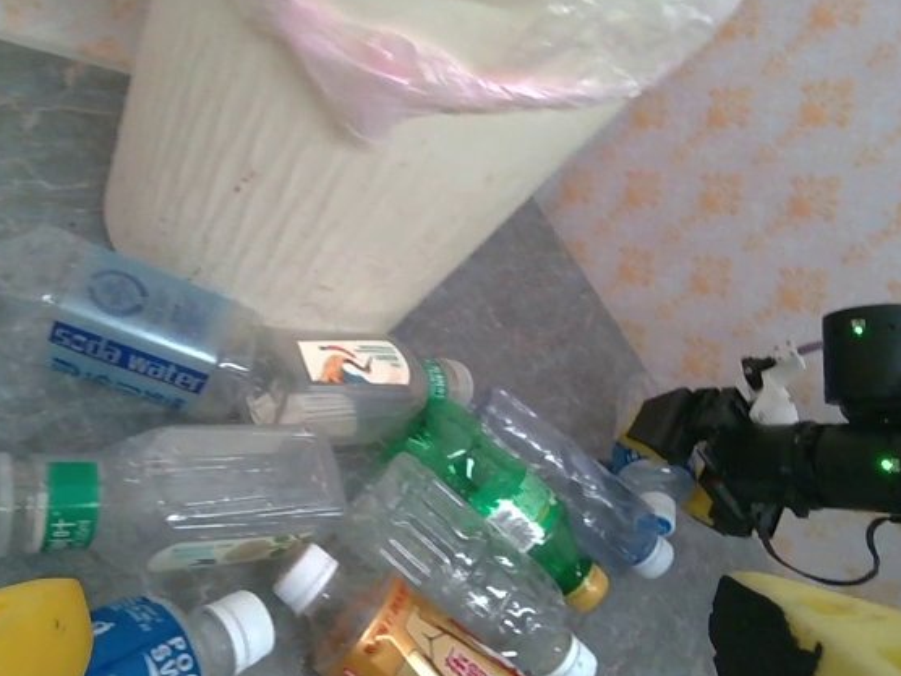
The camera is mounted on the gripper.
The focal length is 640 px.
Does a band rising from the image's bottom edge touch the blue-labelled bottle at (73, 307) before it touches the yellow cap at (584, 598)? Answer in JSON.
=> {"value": "no"}
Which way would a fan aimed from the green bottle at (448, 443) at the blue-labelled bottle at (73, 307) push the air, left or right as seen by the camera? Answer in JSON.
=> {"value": "left"}
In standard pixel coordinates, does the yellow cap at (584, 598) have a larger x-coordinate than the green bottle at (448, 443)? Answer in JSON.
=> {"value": "yes"}
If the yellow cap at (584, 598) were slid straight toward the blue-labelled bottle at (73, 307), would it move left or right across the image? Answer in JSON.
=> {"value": "left"}
